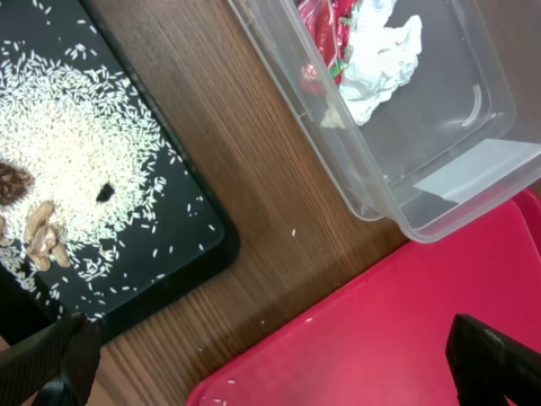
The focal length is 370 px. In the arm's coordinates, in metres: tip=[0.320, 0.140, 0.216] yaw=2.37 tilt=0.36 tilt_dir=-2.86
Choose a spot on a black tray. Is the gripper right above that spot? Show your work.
Black tray: pixel (198, 227)
Going straight down, the gripper lands at: (223, 206)
Gap right in the picture ≈ -0.020 m
Gap up in the picture ≈ -0.018 m
Picture right, in the arm's axes = (cos(yaw), sin(yaw)) = (cos(2.37), sin(2.37)) = (-0.717, 0.697)
Picture up, in the arm's axes = (-sin(yaw), cos(yaw)) = (-0.697, -0.717)
Move = gap right × picture right + gap up × picture up = -0.020 × (-0.717, 0.697) + (-0.018) × (-0.697, -0.717) = (0.027, -0.001) m
New position = tip + move = (0.320, 0.140) + (0.027, -0.001) = (0.347, 0.139) m
Length of the move = √(0.027² + (-0.001)²) = 0.027 m
Lined up (within 0.02 m)? 0.027 ≥ 0.02, so no
